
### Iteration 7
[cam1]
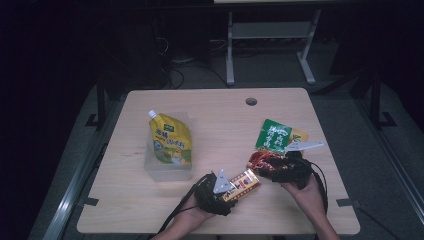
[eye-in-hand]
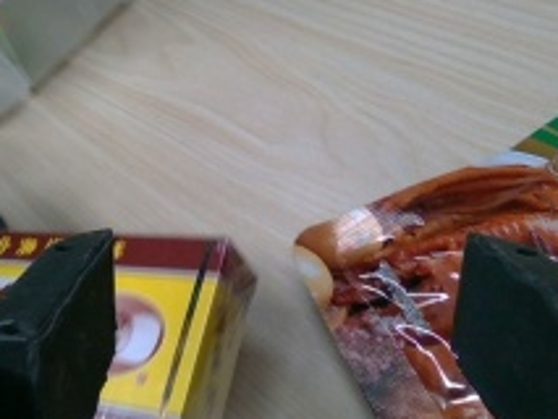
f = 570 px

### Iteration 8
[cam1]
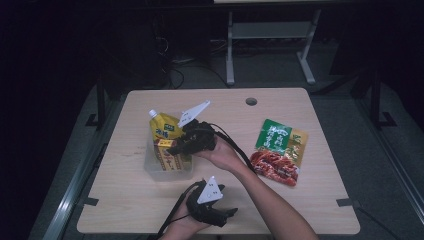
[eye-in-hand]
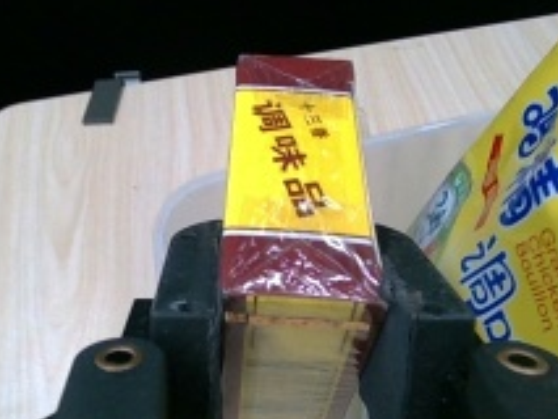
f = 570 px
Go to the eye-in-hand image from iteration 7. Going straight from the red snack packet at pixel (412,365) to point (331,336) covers 2.7 cm.
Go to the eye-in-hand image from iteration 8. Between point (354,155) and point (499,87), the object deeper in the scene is point (499,87).
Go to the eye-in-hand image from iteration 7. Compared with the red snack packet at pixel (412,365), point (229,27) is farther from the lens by 12.0 cm.
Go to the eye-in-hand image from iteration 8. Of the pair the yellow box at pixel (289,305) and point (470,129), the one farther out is point (470,129).
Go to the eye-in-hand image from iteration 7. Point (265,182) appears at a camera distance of 21.5 cm.
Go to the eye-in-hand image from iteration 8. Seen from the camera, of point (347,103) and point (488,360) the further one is point (347,103).
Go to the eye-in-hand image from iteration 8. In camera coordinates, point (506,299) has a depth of 14.2 cm.
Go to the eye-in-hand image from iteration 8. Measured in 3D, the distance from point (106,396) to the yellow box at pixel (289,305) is 2.8 cm.
